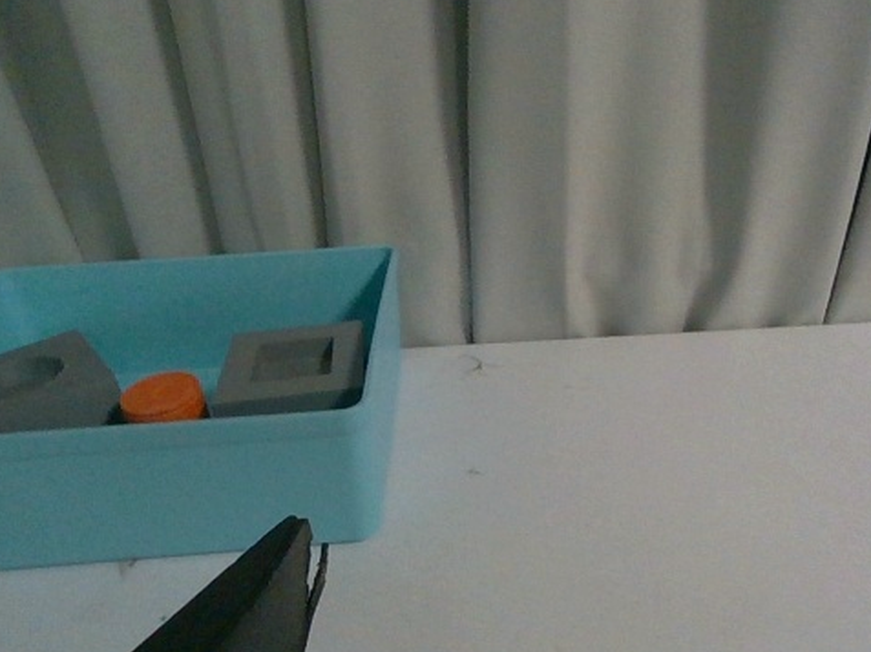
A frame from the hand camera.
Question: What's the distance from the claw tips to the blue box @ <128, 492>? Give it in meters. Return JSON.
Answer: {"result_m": 0.378}

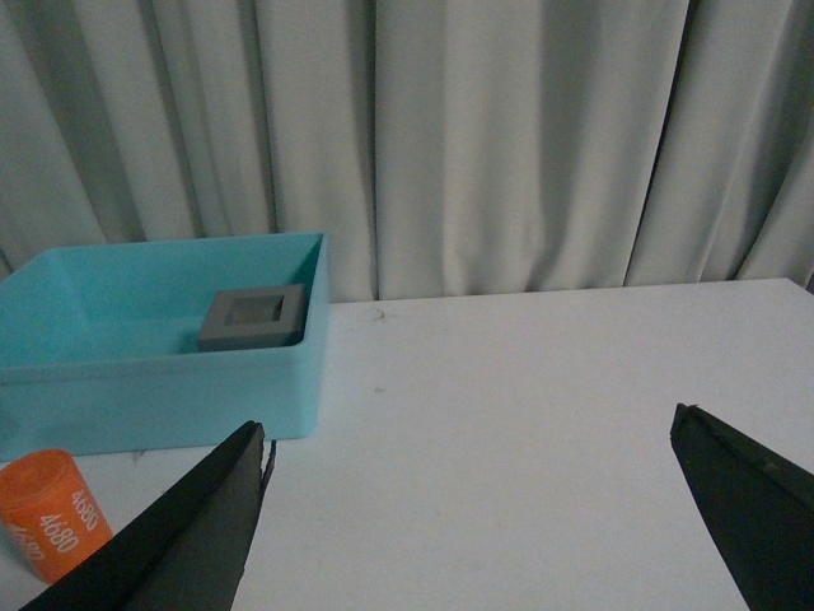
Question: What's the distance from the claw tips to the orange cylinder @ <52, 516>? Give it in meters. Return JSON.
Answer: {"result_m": 0.321}

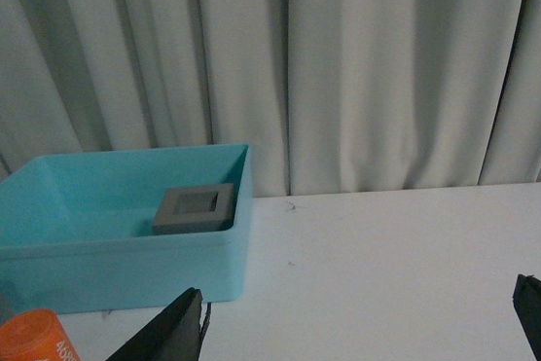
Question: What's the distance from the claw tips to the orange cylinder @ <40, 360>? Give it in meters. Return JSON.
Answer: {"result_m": 0.320}

